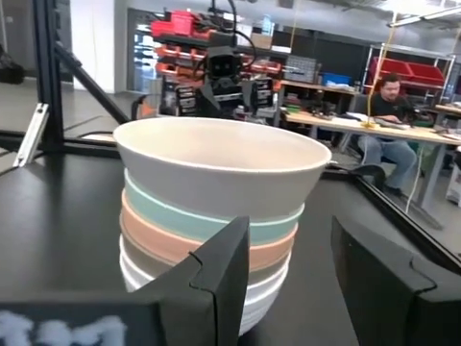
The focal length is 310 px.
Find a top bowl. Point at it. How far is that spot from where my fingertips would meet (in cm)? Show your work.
Where the fingertips would meet: pixel (289, 226), depth ≈ 10.9 cm
Top bowl: pixel (193, 150), depth ≈ 31.9 cm
Forward = object depth - fingertip depth = 31.9 - 10.9 = 21.0 cm
Right of the fingertips ≈ -7.8 cm
Down from the fingertips ≈ -4.3 cm
Distance = √(forward² + right² + down²) = √(21.0² + (-7.8)² + (-4.3)²) = 22.8 cm
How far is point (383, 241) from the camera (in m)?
0.08
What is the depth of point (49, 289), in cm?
31.8
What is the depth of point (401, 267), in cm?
6.7
